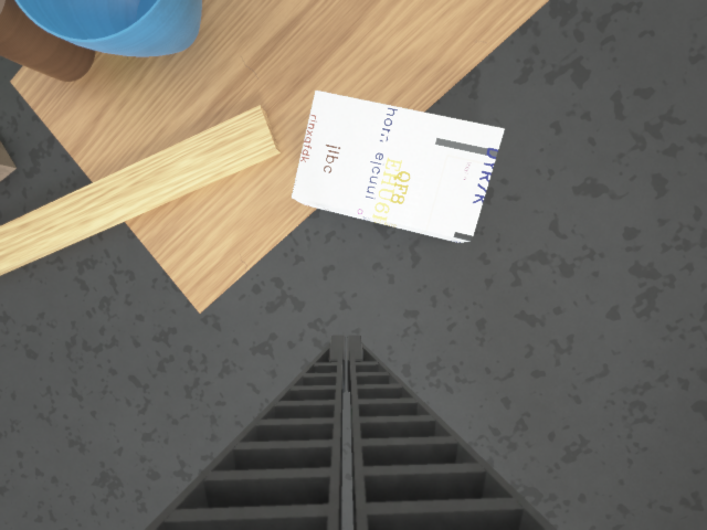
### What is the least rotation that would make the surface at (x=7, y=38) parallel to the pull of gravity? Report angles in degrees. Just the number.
2

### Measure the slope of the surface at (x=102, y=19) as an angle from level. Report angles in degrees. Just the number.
55

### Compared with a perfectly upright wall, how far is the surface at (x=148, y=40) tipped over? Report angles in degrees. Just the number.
23

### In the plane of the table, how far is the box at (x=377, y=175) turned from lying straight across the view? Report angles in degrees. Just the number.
14

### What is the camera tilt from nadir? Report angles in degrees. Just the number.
7

